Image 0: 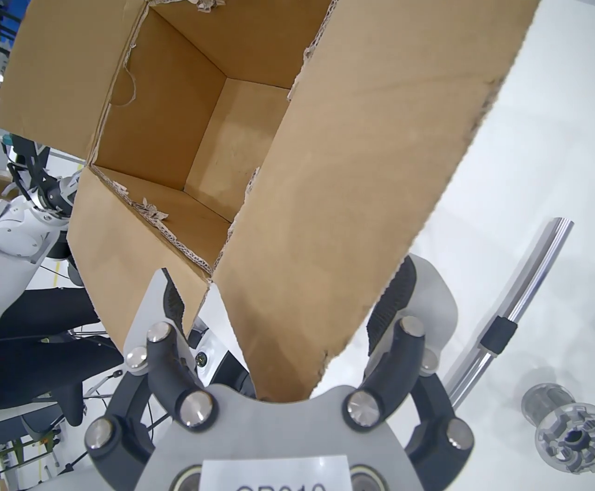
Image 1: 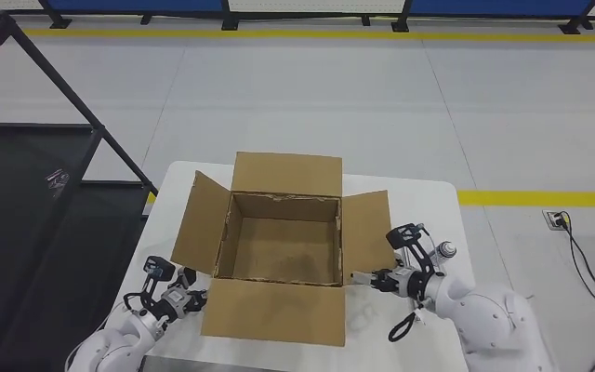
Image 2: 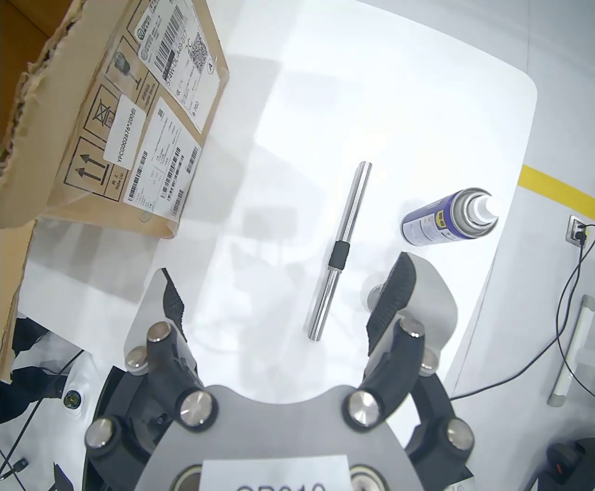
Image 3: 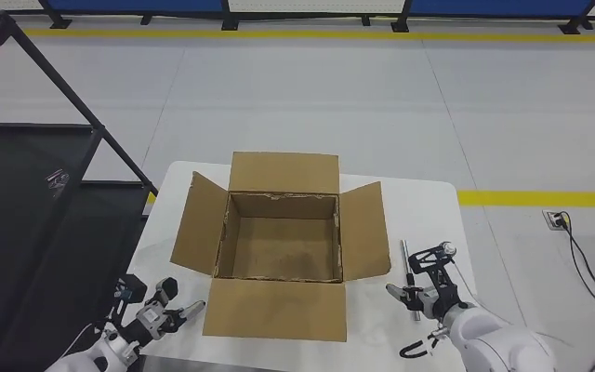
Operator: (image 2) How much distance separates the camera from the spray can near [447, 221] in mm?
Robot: 192
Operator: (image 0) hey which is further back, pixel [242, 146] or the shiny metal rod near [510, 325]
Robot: pixel [242, 146]
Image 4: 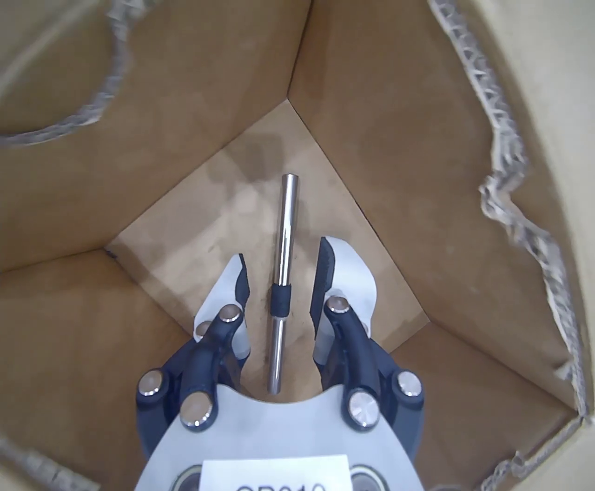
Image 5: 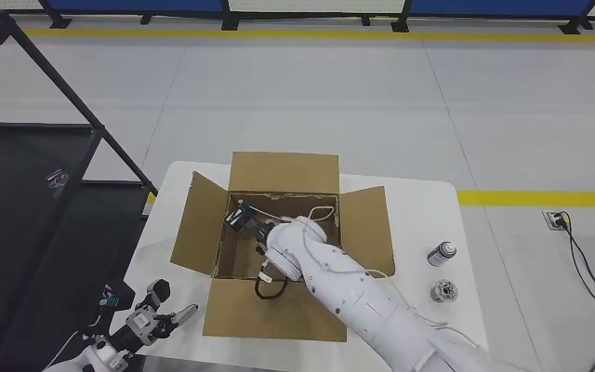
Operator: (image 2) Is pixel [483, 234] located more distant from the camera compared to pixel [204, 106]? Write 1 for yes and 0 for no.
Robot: 0
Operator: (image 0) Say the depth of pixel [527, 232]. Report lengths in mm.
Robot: 194
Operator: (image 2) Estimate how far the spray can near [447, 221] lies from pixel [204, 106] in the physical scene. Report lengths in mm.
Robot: 283
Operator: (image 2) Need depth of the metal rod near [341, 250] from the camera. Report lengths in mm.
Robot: 264
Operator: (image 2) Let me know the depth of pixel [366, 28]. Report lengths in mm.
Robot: 285
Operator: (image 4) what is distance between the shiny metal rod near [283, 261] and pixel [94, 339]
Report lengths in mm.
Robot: 149
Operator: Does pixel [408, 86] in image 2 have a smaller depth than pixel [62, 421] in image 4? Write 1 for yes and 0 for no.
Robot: 0
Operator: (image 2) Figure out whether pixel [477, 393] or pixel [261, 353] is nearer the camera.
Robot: pixel [261, 353]
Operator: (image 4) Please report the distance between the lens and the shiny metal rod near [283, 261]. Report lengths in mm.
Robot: 216
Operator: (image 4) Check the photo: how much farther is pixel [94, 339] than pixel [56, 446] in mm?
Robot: 52
